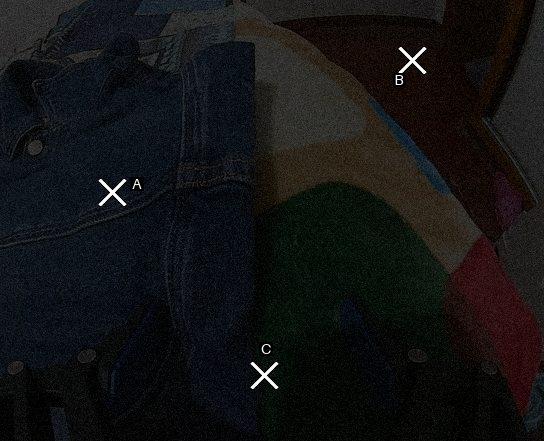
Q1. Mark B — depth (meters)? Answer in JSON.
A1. {"answer_m": 1.102}

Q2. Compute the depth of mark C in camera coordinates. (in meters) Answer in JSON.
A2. {"answer_m": 0.097}

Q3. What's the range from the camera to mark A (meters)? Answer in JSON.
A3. {"answer_m": 0.122}

